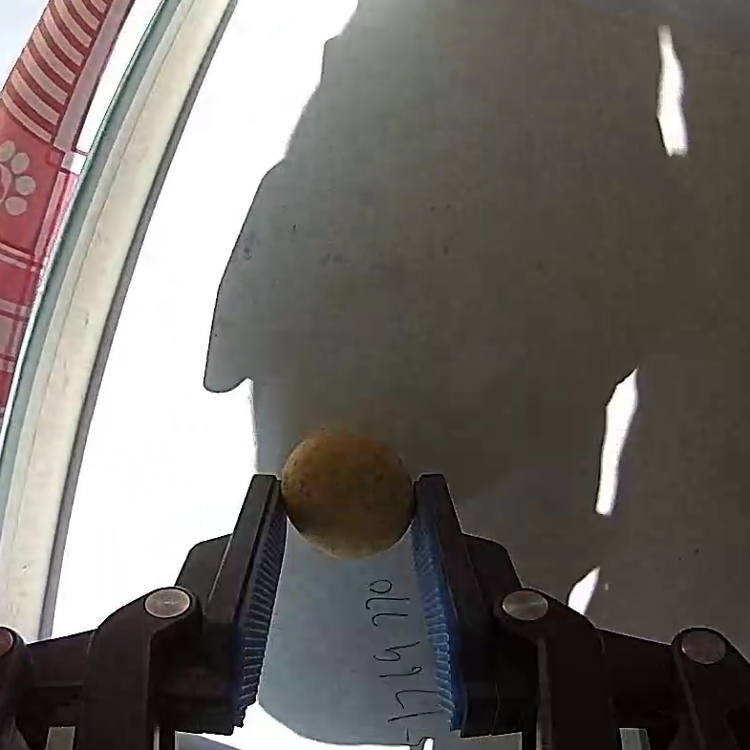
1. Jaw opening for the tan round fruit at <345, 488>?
around 2.6 cm
